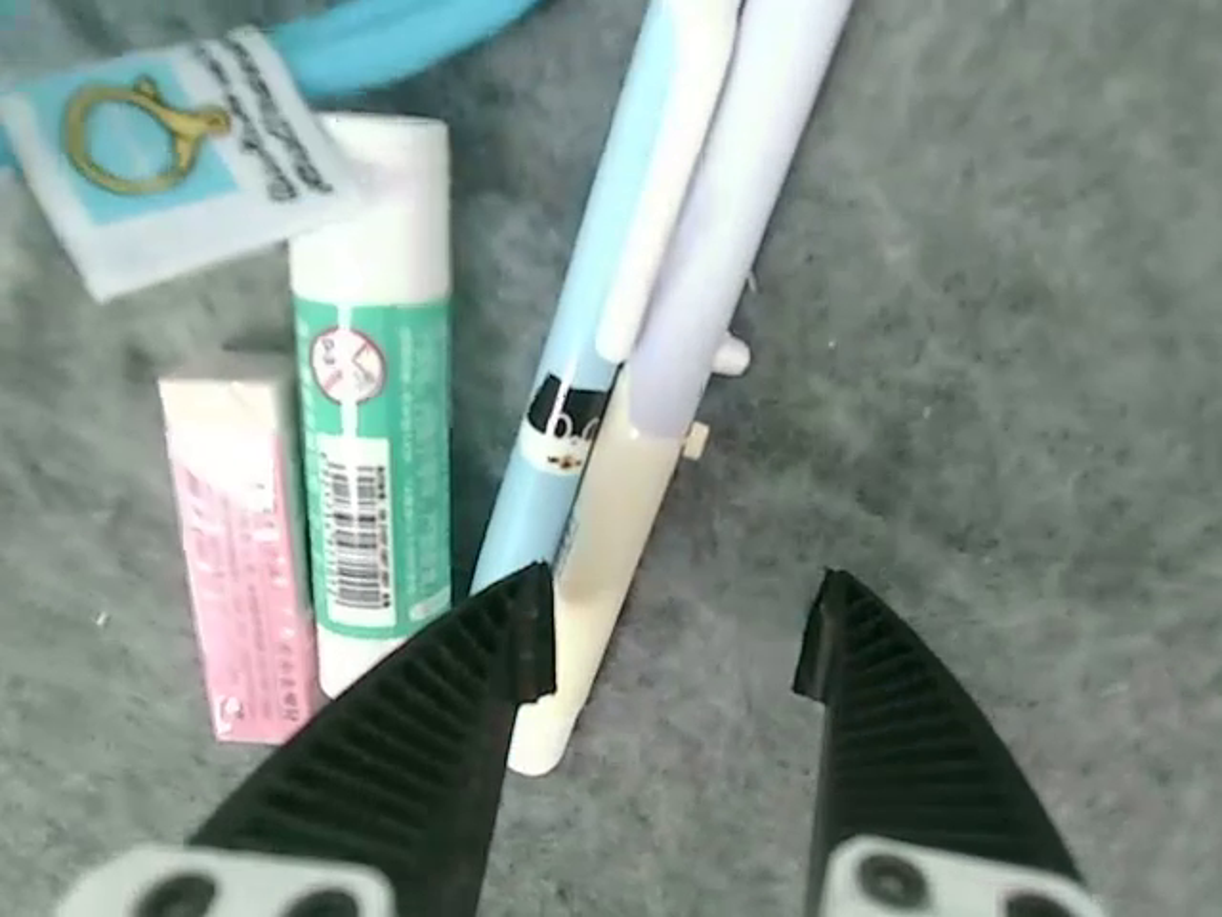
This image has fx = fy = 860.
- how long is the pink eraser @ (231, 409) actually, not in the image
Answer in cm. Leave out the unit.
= 6.0
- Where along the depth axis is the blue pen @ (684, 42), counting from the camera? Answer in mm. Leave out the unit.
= 106
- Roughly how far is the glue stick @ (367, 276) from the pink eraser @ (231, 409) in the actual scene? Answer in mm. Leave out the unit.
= 27
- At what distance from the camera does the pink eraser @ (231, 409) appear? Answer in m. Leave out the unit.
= 0.115
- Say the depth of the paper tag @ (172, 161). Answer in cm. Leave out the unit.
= 9.3
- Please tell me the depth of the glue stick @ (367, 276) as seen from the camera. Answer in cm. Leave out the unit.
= 10.8
